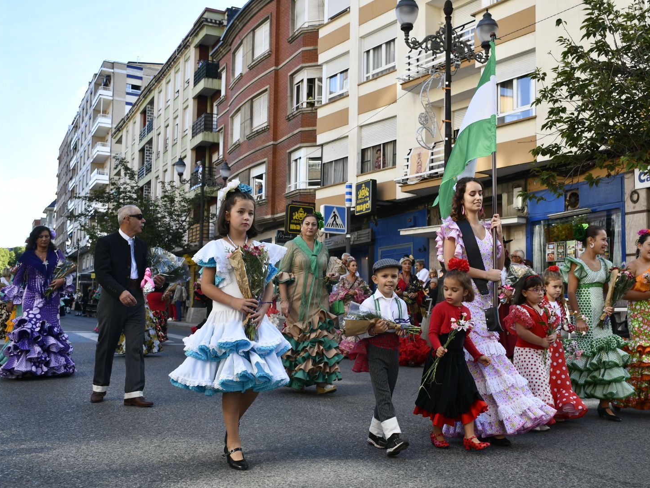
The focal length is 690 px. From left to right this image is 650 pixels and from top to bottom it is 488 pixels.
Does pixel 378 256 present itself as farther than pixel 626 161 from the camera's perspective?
Yes

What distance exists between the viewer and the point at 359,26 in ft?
83.6

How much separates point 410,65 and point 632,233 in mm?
10171

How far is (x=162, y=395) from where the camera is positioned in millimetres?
7676

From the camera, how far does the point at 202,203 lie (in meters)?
26.2

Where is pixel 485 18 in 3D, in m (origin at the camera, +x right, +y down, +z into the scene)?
(2.95, -4.15, 12.71)

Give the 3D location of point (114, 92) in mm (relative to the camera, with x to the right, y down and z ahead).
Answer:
(-22897, -16460, 76058)

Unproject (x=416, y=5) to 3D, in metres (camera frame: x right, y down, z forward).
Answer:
(1.79, -4.66, 13.52)

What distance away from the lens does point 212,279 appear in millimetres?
4626

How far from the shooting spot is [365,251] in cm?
2608

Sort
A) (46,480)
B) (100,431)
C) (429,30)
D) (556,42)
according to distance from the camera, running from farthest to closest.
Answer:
(429,30) → (556,42) → (100,431) → (46,480)

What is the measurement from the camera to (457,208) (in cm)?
559

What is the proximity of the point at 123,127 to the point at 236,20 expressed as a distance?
114 feet

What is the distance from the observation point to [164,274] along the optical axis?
8.06 meters

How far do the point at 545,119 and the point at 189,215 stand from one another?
84.0ft

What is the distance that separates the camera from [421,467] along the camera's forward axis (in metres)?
4.45

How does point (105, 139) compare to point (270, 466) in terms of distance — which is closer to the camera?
point (270, 466)

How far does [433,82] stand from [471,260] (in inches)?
684

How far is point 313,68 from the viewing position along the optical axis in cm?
2834

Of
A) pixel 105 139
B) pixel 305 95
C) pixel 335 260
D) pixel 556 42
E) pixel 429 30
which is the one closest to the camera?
pixel 335 260

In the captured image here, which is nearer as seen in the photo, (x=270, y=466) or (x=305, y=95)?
(x=270, y=466)

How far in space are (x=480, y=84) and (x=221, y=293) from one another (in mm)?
3801

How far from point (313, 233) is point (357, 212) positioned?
16808 mm
